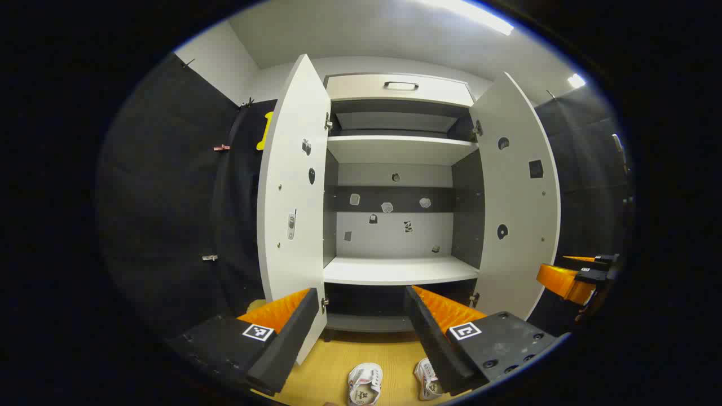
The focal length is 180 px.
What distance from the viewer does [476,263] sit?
0.456 m

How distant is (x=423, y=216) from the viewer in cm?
70.9

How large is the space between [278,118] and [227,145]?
949 mm

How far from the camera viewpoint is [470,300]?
0.411 m

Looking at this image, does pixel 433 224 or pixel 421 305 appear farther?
pixel 433 224

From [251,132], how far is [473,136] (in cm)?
112.9

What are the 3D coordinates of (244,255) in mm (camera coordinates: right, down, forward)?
(-646, 316, 817)

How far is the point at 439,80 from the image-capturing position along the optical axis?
44.5 centimetres

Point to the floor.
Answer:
[338, 361]

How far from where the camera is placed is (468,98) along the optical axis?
16.64 inches

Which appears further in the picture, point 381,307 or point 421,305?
point 381,307

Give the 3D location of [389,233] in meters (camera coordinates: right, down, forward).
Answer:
(0.117, 0.130, 0.721)

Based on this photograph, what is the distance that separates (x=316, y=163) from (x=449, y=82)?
575 mm

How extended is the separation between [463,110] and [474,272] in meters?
0.599

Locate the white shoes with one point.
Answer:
(365, 384)

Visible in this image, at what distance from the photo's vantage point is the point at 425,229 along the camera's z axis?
0.707 m

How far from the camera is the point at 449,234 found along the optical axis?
2.275 feet

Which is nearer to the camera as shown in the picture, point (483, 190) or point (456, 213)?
point (483, 190)

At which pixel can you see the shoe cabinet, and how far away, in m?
[397,270], 0.517 m

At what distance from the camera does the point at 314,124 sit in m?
0.382
